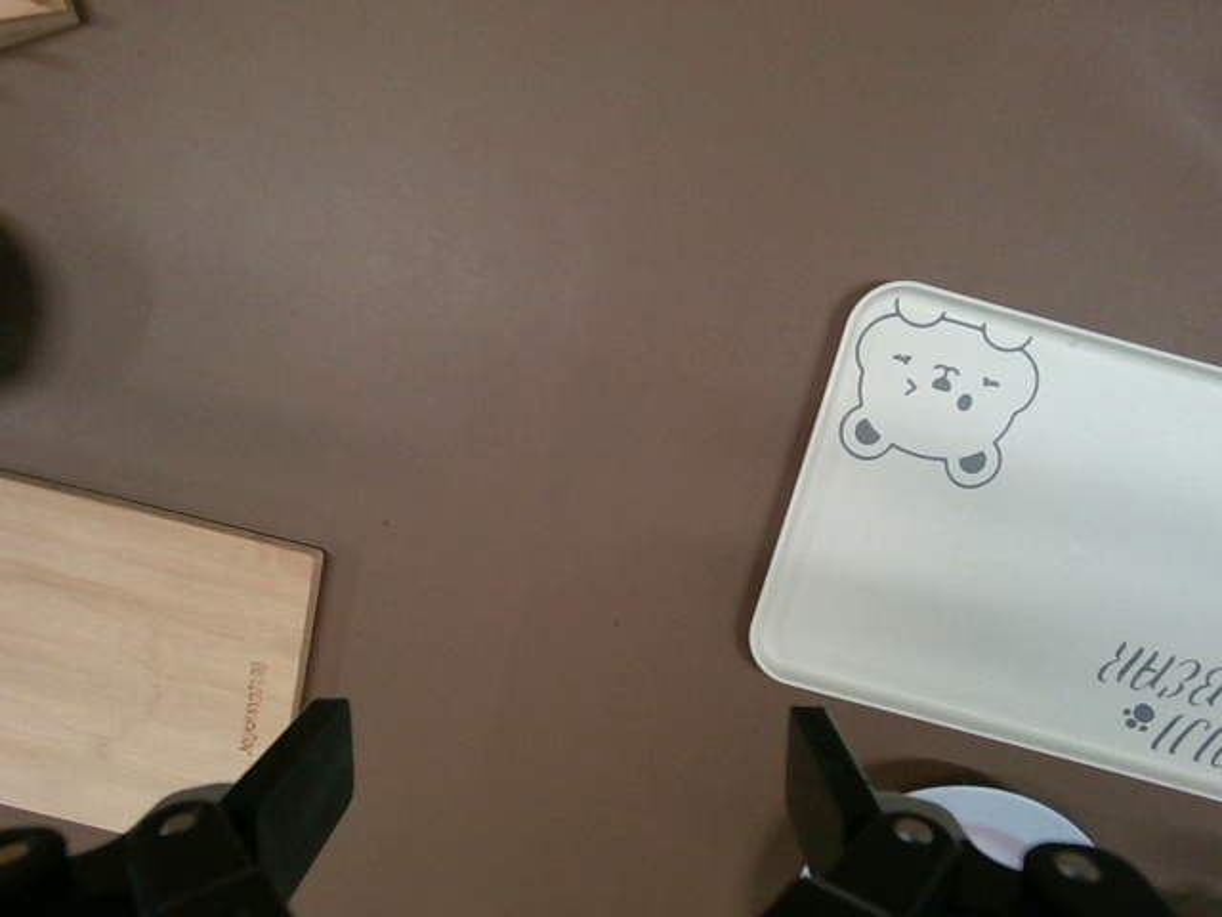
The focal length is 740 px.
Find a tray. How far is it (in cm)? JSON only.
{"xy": [993, 554], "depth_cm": 47.5}
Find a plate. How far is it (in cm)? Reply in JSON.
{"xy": [974, 812], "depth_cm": 47.8}
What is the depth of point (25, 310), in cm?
48.1
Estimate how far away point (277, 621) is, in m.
0.49
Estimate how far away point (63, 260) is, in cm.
47.5
